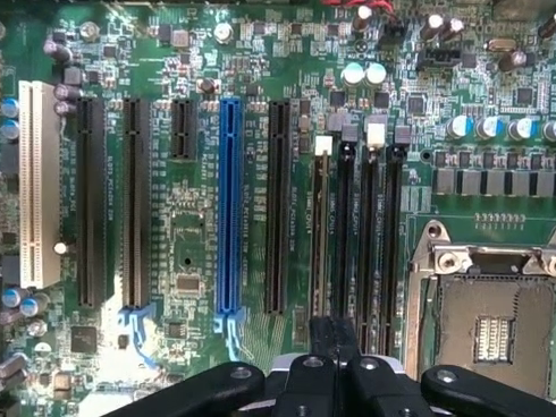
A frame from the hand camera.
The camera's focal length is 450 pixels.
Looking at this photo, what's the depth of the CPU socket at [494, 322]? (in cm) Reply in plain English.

In this image, the depth of the CPU socket at [494, 322] is roughly 18.9cm.

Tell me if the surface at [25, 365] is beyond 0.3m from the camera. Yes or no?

No.

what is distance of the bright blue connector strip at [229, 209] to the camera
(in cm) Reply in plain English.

From the viewpoint of this photo, the bright blue connector strip at [229, 209] is 18.8cm away.

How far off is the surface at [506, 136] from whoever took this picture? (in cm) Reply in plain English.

From the lens, the surface at [506, 136] is about 18.4cm away.

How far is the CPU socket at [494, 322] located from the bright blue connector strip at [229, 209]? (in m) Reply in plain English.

The distance separating the CPU socket at [494, 322] and the bright blue connector strip at [229, 209] is roughly 0.123m.

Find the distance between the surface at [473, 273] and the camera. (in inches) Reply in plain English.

The estimated depth of the surface at [473, 273] from the camera is 7.4in.

